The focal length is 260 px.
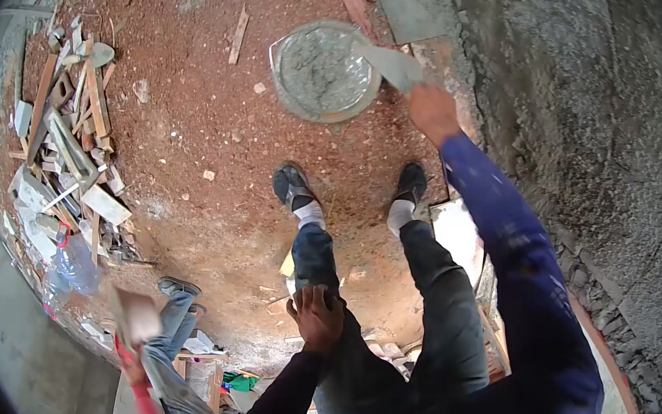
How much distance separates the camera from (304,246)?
0.74m

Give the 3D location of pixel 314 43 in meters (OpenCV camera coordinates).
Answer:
(-0.041, -0.377, 0.500)

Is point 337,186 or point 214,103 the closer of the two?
point 214,103

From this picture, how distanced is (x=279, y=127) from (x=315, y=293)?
1.686 feet

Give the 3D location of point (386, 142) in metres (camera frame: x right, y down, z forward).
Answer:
(0.188, -0.216, 0.825)

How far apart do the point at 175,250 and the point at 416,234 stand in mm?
1054

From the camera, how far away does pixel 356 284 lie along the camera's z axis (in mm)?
1215

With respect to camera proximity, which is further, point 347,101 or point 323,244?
point 323,244

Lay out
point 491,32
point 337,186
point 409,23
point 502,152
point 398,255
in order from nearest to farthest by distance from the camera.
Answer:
point 491,32 → point 409,23 → point 502,152 → point 337,186 → point 398,255

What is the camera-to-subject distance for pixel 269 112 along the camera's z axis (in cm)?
73.4

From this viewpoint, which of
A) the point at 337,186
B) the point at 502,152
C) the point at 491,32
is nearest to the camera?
the point at 491,32

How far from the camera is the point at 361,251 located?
1.10 meters

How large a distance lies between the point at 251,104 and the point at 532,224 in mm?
771

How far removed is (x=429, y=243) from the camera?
0.67m

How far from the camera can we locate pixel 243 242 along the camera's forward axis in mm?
1024

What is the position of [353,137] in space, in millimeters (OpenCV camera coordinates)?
(73, -224, 805)

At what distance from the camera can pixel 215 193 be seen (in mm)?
878

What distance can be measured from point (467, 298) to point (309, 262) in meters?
0.41

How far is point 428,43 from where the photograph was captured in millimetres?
640

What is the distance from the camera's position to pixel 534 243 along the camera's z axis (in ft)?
0.80

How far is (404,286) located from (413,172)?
0.67 metres

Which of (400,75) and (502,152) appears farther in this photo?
(502,152)

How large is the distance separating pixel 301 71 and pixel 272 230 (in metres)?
0.64
